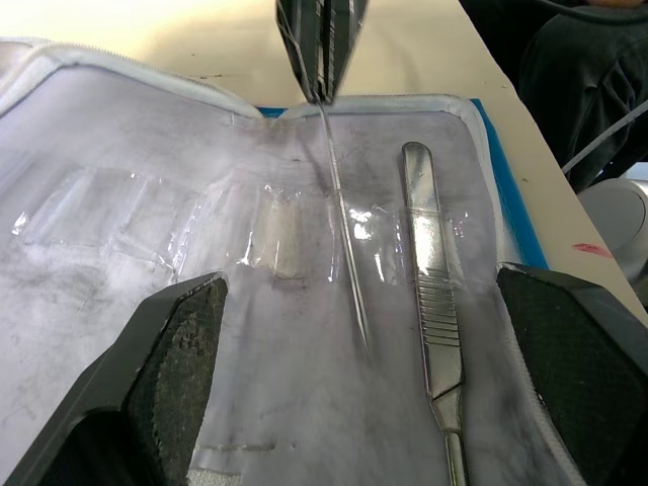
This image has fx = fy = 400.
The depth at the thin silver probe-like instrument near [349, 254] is 11.3 centimeters.
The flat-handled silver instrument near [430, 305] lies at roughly 10.0 centimeters from the camera.
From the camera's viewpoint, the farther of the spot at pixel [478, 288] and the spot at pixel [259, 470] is the spot at pixel [478, 288].
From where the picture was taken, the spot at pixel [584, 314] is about 6.8 centimeters away.
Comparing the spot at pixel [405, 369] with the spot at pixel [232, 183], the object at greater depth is the spot at pixel [232, 183].
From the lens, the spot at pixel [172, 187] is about 12.8 centimeters away.
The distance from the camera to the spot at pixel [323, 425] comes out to 8.2 centimeters.
